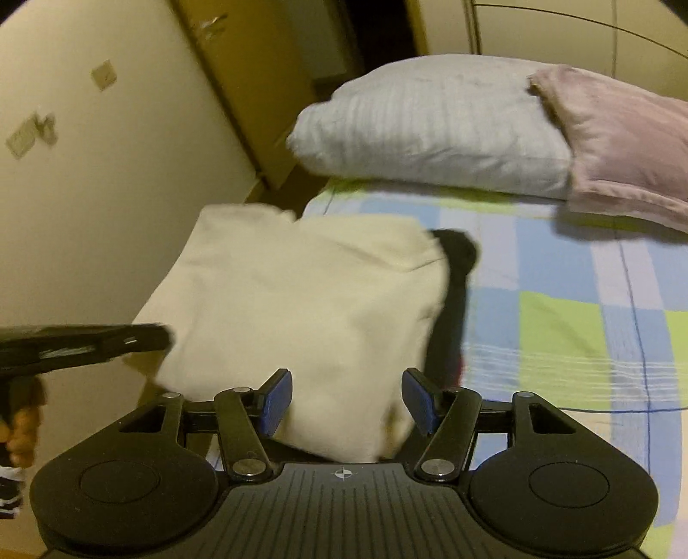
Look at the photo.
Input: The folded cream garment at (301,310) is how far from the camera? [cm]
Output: 22.4
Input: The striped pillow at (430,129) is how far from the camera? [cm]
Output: 48.1
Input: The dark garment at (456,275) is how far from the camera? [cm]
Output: 26.6
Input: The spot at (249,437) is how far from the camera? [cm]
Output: 6.8
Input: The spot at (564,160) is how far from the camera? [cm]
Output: 41.8
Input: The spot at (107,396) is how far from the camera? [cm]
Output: 91.3
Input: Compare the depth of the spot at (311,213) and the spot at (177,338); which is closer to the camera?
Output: spot at (177,338)
